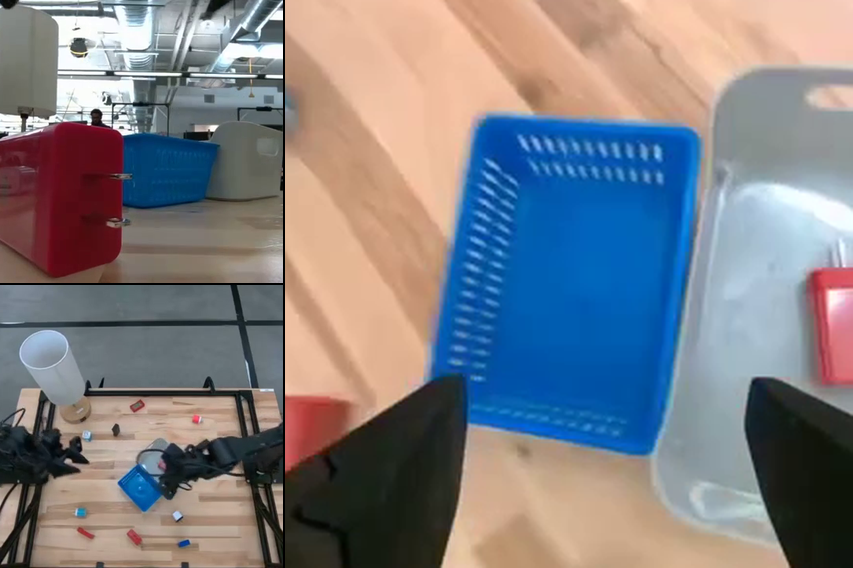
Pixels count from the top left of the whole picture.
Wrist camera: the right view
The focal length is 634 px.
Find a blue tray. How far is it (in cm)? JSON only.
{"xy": [569, 281], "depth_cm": 35.7}
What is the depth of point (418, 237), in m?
0.39
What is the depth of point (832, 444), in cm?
7.9
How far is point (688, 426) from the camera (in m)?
0.33
